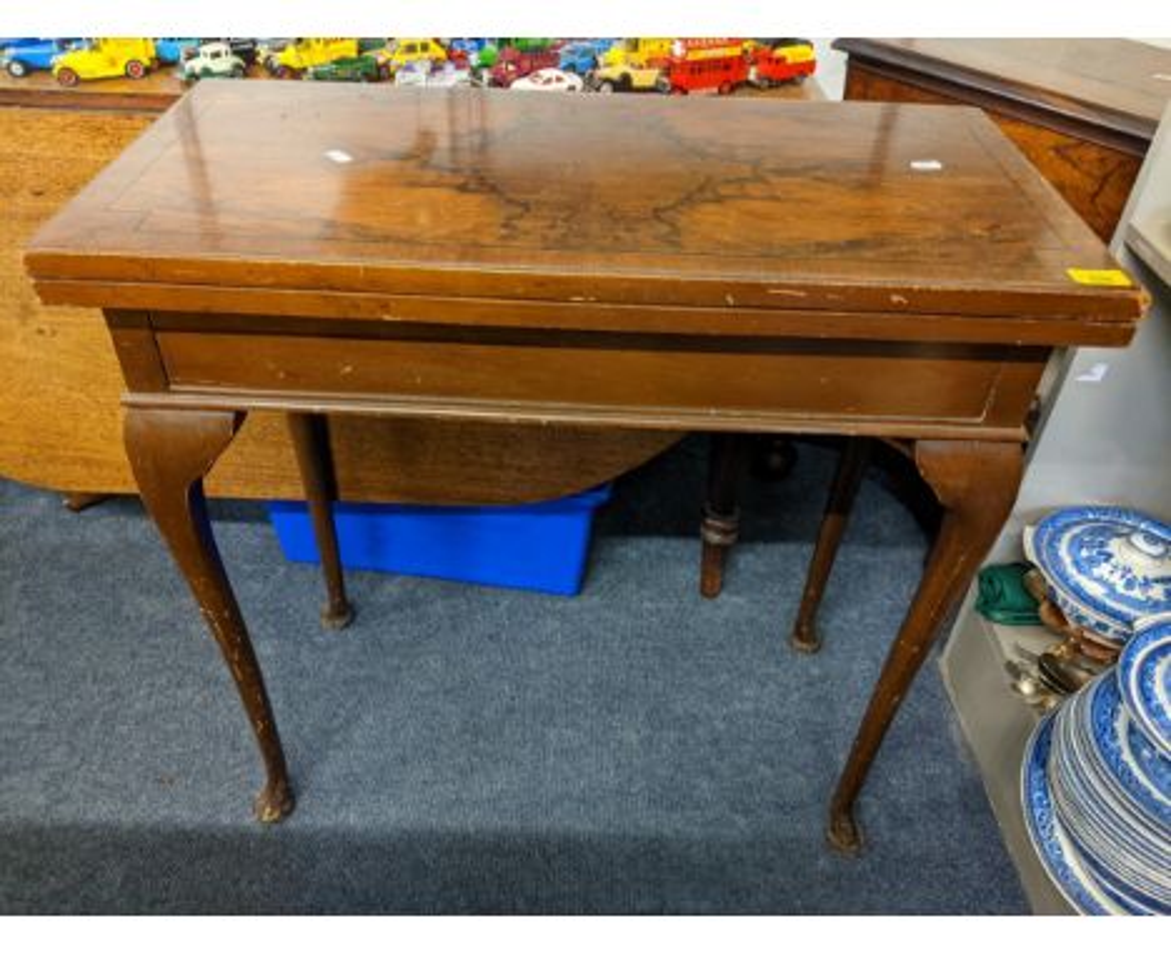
**Question:** depth from camera for the spot at pixel (x=23, y=73)
Measure in m.
**Answer:** 1.42 m.

**Question:** Does the yellow toy car seen at (x=106, y=61) or the table apron sit farther from the camera?
**Answer:** The yellow toy car.

**Question:** Kindly provide the distance between the table apron seen at (x=604, y=381) and the blue plastic storage box seen at (x=456, y=541). Measure in m.
**Answer:** 0.67 m.

**Question:** Between the spot at pixel (x=1077, y=742) and the blue plastic storage box seen at (x=456, y=541), how much farther out is the latter? Measure in m.
**Answer:** 0.44 m.

**Question:** Does the spot at pixel (x=51, y=814) fall at a range of less than 2 m from the camera?
**Answer:** Yes.

**Question:** Tell me how far into the scene the spot at pixel (x=1112, y=331) sits, measured from the camera. Measure in m.
**Answer:** 0.98 m.

**Question:** What's the length of the vector from the spot at pixel (x=1077, y=742) to the yellow toy car seen at (x=106, y=61)? Measure in m.
**Answer:** 1.17 m.

**Question:** What's the spatial distance between the spot at pixel (x=51, y=814) and the spot at pixel (x=23, y=73)? Measure in m.
**Answer:** 0.77 m.

